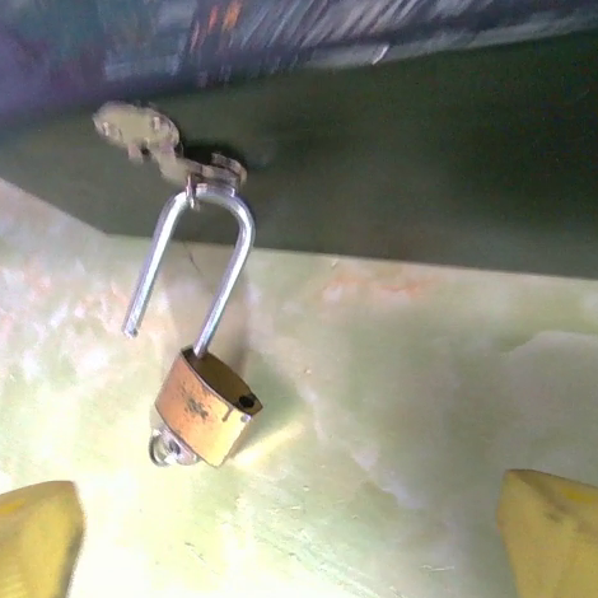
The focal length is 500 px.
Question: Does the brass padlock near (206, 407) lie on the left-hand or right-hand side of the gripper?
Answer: Hmm, left.

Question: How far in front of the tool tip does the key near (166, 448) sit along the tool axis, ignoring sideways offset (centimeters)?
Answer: I'd say 6.6 cm.

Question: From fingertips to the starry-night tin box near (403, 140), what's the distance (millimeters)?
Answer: 68 mm in a straight line.

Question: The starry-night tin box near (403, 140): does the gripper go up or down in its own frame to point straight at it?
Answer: In the gripper's frame, the vertical direction toward the starry-night tin box near (403, 140) is up.

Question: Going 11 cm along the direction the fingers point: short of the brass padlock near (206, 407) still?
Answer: No

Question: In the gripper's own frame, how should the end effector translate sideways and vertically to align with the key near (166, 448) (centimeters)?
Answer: Aligning the claw with the key near (166, 448) in the tool frame takes 4.1 cm left and 4.4 cm down.

